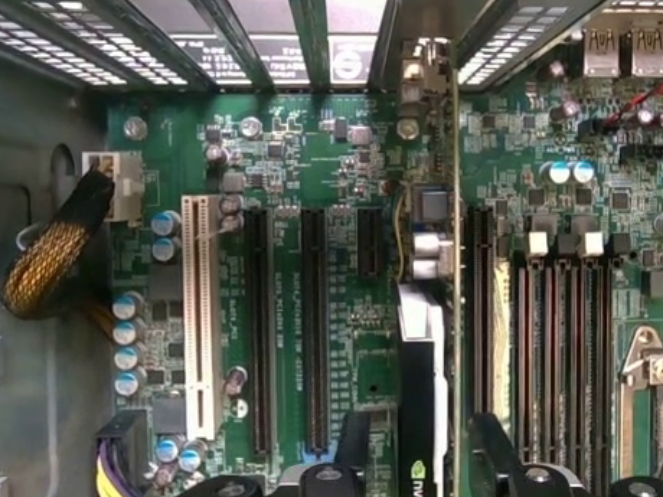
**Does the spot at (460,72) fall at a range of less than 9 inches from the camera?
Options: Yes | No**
Yes

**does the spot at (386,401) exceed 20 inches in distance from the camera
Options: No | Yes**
No

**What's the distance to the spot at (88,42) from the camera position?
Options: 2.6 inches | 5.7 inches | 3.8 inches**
5.7 inches

